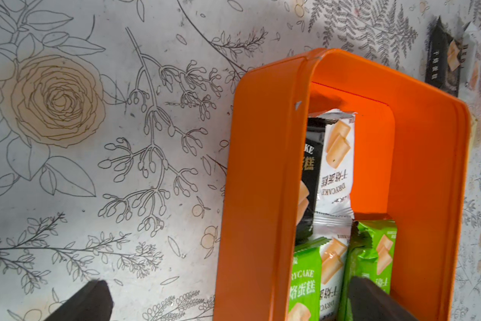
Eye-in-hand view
Determine the left-right offset of the shallow orange plastic storage box at x=249, y=191 from the fingertips. (in centimeters) Count right as positive. Answer: 1.5
Measure how far the shallow orange plastic storage box at x=249, y=191 sits above or below the gripper's centerline in the wrist view. (in centimeters) Use signs: + is up. Answer: 0.2
Suppose you drive the end effector forward by 9 cm. Would you still come up short of the shallow orange plastic storage box at x=249, y=191? Yes or no? Answer: No
